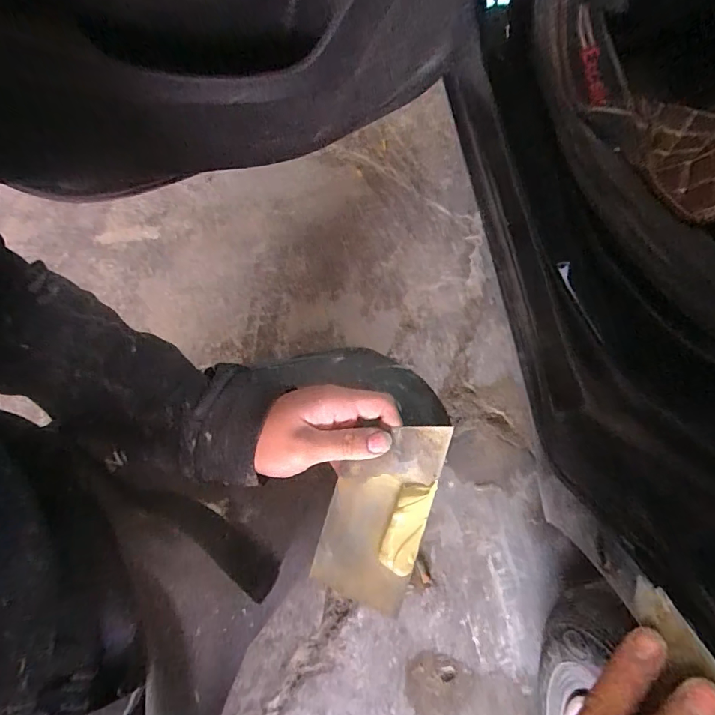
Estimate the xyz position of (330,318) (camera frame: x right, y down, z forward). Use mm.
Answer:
(-53, -79, 902)

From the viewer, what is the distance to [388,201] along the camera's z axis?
40.11 inches

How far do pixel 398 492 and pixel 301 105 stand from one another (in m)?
0.37

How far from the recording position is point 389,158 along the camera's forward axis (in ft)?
3.52

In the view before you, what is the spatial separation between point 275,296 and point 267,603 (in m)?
0.62

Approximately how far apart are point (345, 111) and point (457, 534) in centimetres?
62.8

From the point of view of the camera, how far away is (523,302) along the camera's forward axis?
1.889 feet

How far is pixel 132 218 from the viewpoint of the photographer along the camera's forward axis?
1.00 m

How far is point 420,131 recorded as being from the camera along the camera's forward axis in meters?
1.09

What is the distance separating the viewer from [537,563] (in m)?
0.71

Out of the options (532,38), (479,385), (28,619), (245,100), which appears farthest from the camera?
(479,385)

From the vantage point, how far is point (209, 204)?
1.01 meters

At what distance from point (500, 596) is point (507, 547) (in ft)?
0.24

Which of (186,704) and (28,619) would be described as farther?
(186,704)

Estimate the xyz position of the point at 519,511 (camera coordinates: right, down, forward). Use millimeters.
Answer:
(269, 255, 746)

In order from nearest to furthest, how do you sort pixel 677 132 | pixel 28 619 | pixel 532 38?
pixel 28 619, pixel 677 132, pixel 532 38

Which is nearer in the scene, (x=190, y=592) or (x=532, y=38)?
(x=190, y=592)

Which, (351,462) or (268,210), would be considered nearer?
(351,462)

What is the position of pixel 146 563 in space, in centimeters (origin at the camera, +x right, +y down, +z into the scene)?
(-17.6, 17.2, 37.5)

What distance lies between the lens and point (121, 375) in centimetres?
35.9

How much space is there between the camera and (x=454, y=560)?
0.72m

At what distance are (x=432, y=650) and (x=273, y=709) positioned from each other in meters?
0.24
